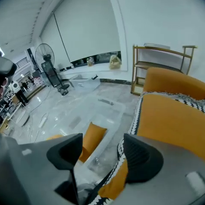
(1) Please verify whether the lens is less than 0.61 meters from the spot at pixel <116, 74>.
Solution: No
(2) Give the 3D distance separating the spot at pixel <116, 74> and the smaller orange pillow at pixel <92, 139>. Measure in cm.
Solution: 117 centimeters
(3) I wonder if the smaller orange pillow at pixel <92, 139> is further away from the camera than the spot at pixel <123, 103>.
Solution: No
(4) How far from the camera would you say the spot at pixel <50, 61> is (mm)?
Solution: 1346 millimeters
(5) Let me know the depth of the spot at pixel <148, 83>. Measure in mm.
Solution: 394 millimeters
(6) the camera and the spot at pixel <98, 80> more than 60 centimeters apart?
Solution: Yes
